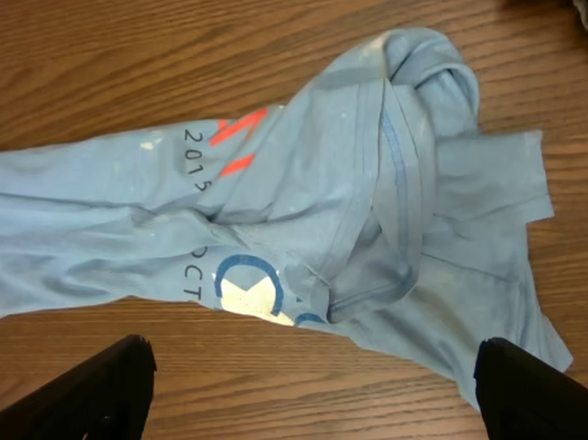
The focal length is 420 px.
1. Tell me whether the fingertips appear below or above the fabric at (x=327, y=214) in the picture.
Below
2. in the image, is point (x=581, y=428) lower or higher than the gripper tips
Lower
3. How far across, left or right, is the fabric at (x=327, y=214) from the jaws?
Right: 0.8 cm
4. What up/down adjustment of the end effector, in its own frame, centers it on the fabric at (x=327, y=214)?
Down: 5.8 cm
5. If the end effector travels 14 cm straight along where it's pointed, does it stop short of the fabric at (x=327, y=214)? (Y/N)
Y
